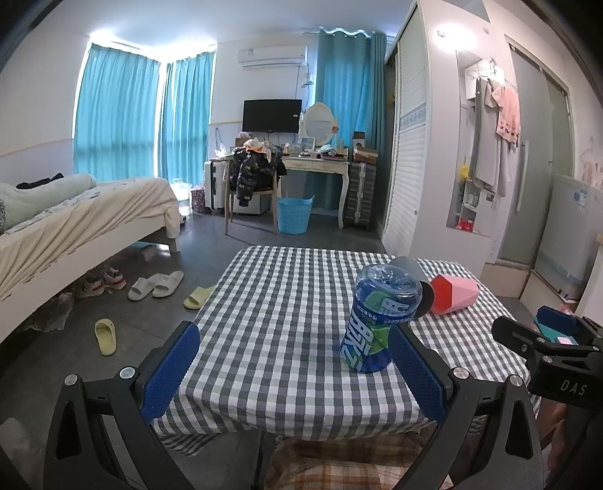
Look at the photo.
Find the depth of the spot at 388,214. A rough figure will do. It's 198cm away.
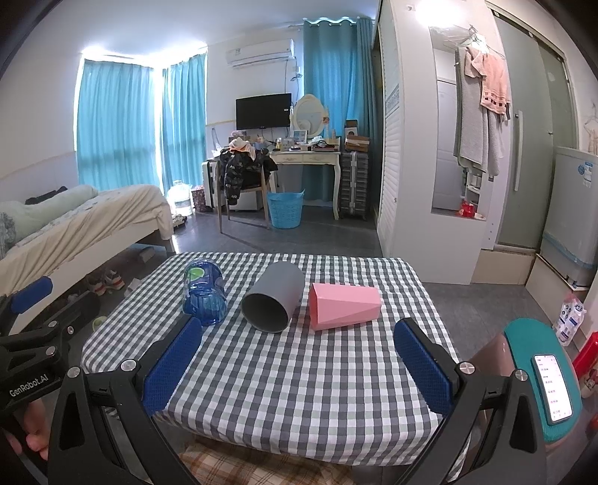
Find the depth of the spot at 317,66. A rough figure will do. It's 210cm away.
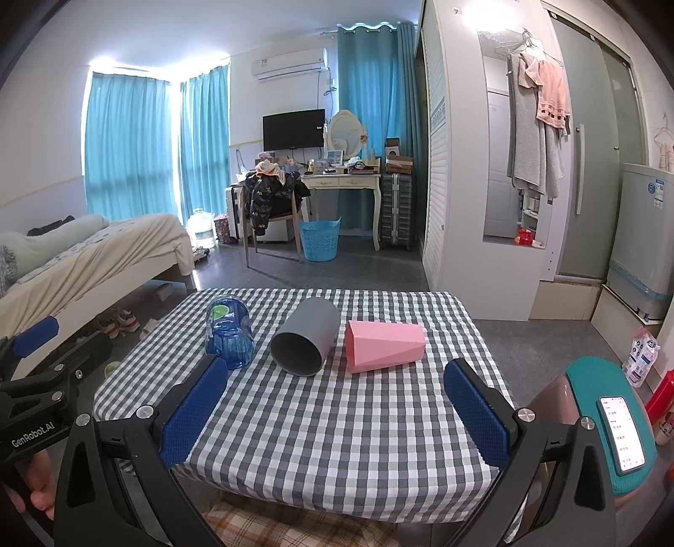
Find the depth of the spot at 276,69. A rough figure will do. It's 213cm away.
